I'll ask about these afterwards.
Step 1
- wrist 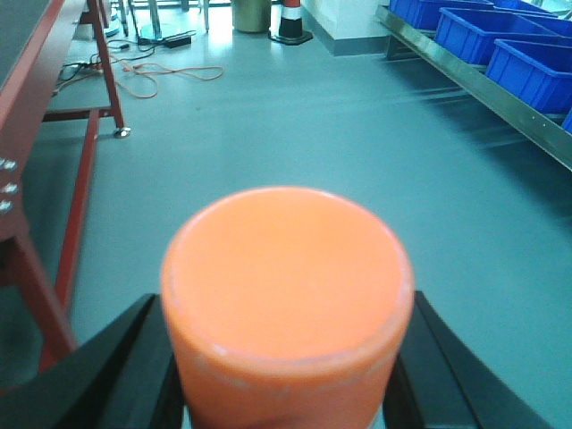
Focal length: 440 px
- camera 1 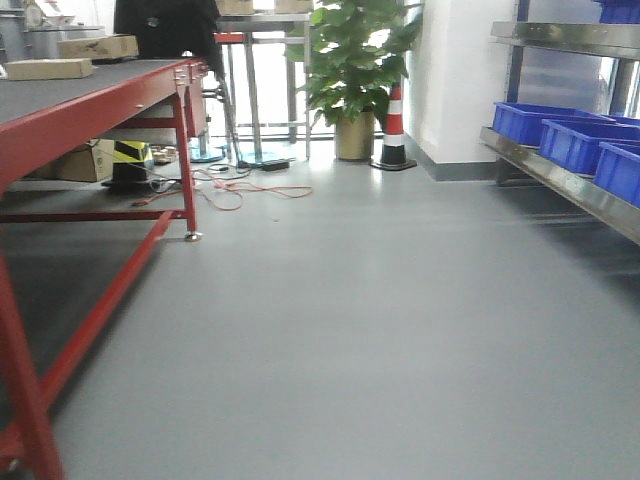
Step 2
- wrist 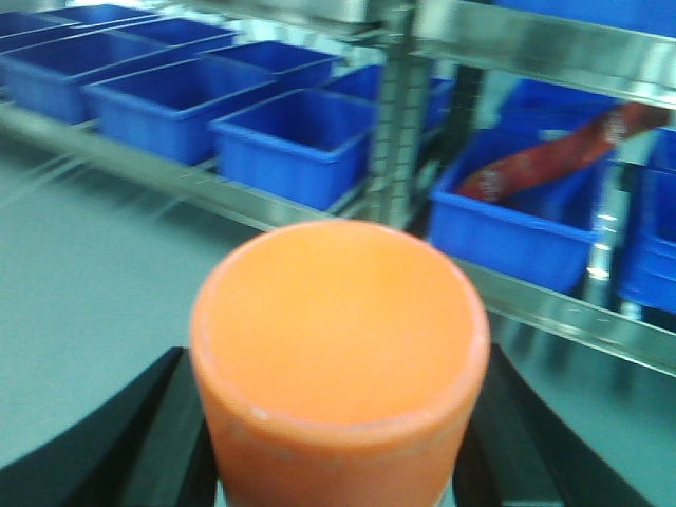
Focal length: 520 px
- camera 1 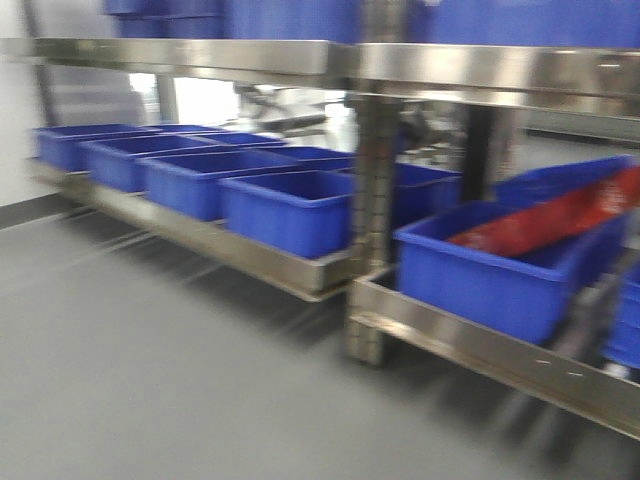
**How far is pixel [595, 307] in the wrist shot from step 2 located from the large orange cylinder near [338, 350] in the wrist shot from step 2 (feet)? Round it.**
Around 4 feet.

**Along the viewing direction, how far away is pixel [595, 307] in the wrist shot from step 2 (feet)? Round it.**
Around 4 feet.

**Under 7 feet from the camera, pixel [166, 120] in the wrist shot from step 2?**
Yes

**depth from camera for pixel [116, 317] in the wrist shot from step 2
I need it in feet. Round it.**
It's 5 feet away.

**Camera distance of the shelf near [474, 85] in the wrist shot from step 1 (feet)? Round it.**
Estimated at 6 feet.

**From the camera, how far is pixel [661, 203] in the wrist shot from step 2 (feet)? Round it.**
Estimated at 5 feet.

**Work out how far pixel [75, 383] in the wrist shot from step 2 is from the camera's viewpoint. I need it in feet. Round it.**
Pixel [75, 383] in the wrist shot from step 2 sits about 4 feet away.

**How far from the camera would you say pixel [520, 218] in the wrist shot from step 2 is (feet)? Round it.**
The depth is 4 feet.

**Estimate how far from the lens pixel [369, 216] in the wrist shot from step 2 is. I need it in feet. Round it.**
Roughly 5 feet from the viewpoint.

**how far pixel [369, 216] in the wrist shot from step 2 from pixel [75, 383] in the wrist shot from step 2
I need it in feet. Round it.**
roughly 3 feet

